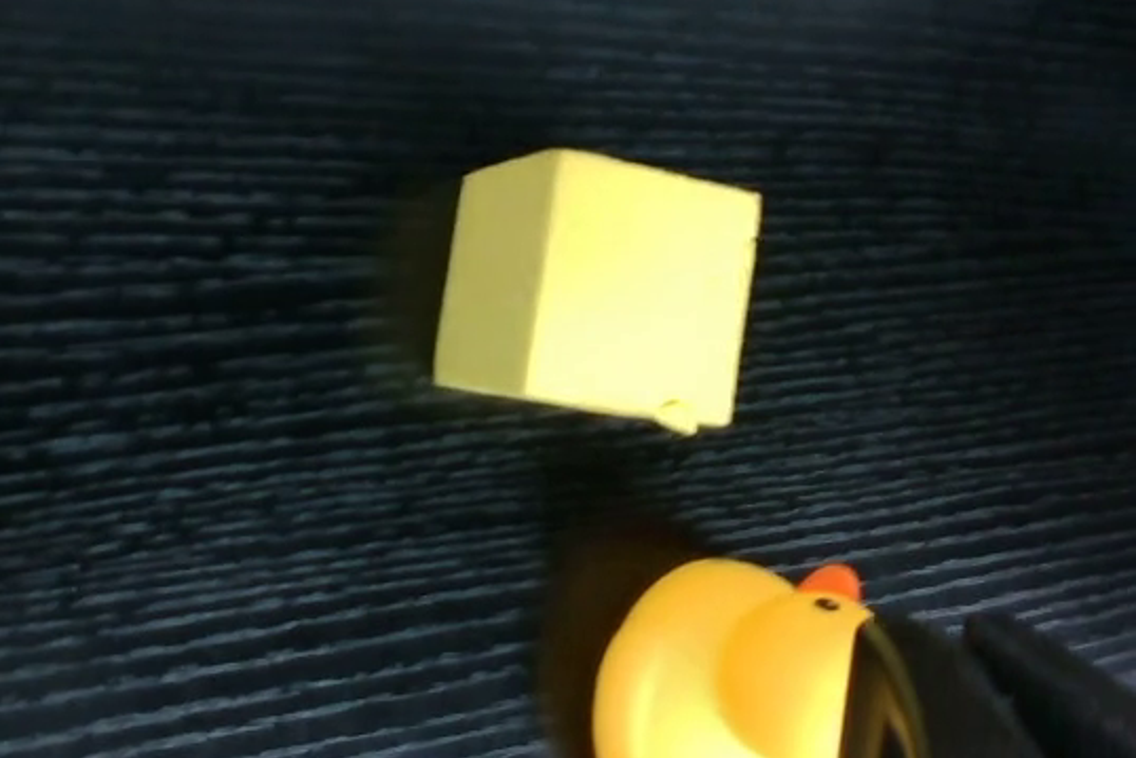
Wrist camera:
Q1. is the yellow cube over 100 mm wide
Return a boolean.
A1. False

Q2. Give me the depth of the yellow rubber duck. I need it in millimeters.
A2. 205

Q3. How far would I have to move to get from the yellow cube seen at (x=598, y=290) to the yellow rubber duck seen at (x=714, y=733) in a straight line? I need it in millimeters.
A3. 75

